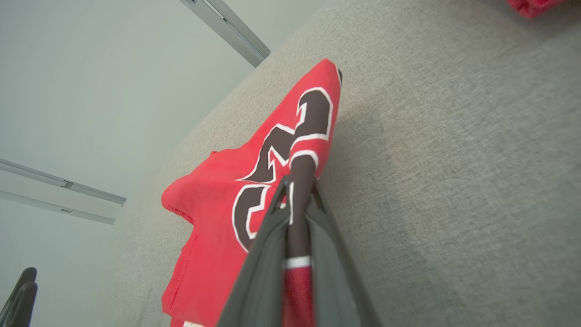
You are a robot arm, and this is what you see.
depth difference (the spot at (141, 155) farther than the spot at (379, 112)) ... 30.7 inches
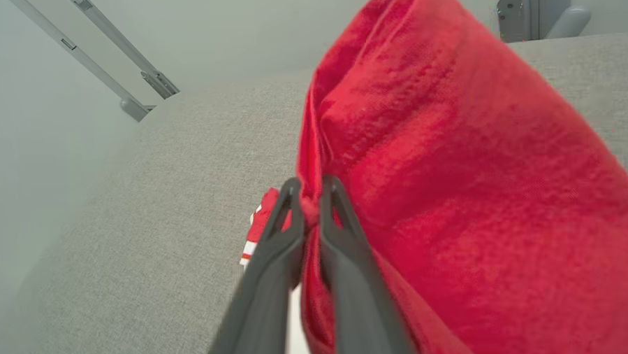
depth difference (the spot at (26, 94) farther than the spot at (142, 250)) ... 14.4 inches
